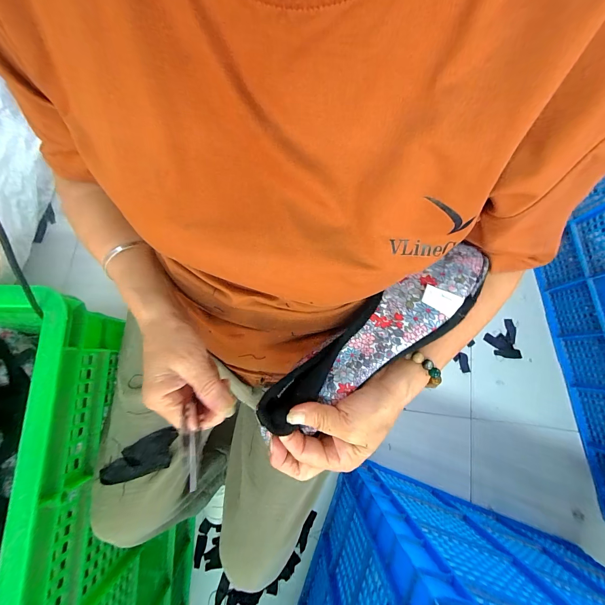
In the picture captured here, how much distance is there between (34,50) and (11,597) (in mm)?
431

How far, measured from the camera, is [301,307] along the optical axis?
256 millimetres

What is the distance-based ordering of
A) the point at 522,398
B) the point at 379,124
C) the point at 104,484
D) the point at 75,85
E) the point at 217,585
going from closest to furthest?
1. the point at 379,124
2. the point at 75,85
3. the point at 104,484
4. the point at 217,585
5. the point at 522,398

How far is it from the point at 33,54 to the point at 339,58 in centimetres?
17.9

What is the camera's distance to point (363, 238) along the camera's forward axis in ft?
0.600

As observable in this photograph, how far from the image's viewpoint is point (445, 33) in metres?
0.123

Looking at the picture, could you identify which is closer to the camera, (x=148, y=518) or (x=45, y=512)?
(x=45, y=512)

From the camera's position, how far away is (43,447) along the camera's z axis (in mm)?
284

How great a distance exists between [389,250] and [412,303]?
8.8 cm

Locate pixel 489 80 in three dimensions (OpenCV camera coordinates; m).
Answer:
(0.081, -0.096, 0.126)

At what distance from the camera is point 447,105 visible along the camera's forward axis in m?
0.135

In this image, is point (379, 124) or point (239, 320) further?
point (239, 320)

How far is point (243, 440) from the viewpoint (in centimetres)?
41.3

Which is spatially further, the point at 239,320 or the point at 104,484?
the point at 104,484

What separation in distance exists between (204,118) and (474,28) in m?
0.136

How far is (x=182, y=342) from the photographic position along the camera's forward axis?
0.238 m

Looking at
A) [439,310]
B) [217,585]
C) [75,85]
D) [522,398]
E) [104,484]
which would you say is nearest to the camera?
[75,85]

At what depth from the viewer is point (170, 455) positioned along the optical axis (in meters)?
0.364

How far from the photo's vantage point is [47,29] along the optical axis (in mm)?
158

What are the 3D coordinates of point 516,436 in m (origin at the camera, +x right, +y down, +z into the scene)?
(0.593, 0.372, 0.804)

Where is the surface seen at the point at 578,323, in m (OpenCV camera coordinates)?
(0.740, 0.057, 0.780)

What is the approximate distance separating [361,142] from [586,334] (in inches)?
37.03

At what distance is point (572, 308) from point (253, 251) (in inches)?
38.04
